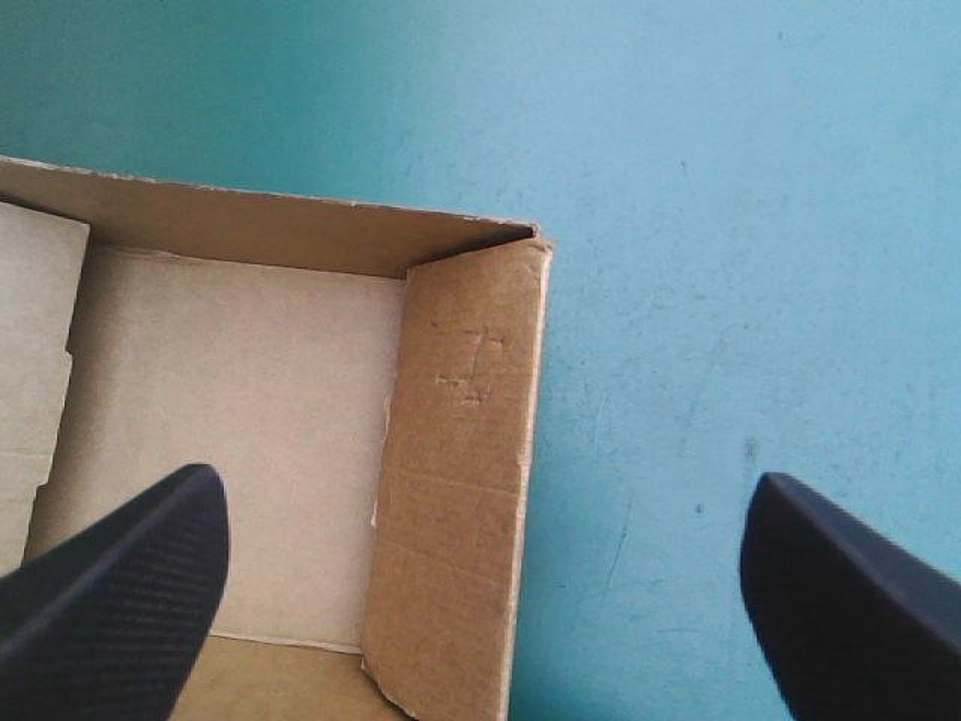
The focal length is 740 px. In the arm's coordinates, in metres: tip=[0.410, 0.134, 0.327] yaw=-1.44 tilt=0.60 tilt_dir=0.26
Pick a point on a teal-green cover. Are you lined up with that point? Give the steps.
Teal-green cover: pixel (751, 226)
Going straight down, the gripper lands at: (512, 513)
Gap right in the image: about 0.114 m
Gap up in the image: about 0.140 m
Image right, in the arm's axes = (cos(yaw), sin(yaw)) = (cos(-1.44), sin(-1.44)) = (0.130, -0.991)
Image up, in the arm's axes = (-sin(yaw), cos(yaw)) = (0.991, 0.130)
Move = gap right * image right + gap up * image up = 0.114 * (0.130, -0.991) + 0.140 * (0.991, 0.130) = (0.154, -0.095) m
Goal = tip + move = (0.410, 0.134) + (0.154, -0.095) = (0.564, 0.039) m
Distance to move = sqrt(0.154^2 + (-0.095)^2) = 0.181 m
Lined up (within 0.02 m)? 0.181 >= 0.02, so no
